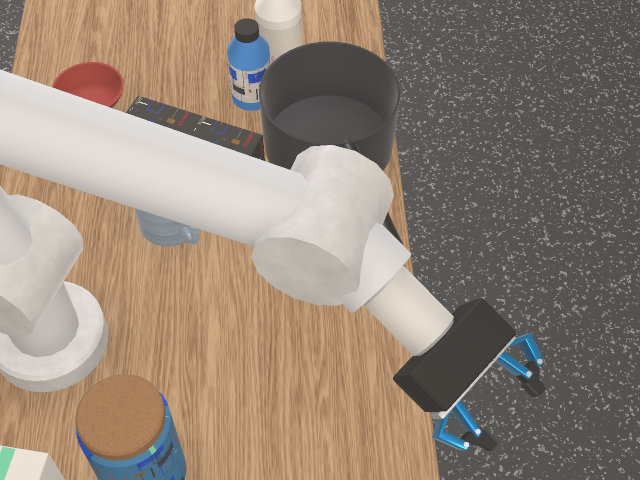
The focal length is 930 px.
The jar at [129, 431] and the bowl at [92, 82] sit about 593 mm from each other.
Along the camera's viewing axis, the jar at [129, 431] is 807 mm out.
The span of the bottle at [247, 63] from edge to edge is 52 mm.
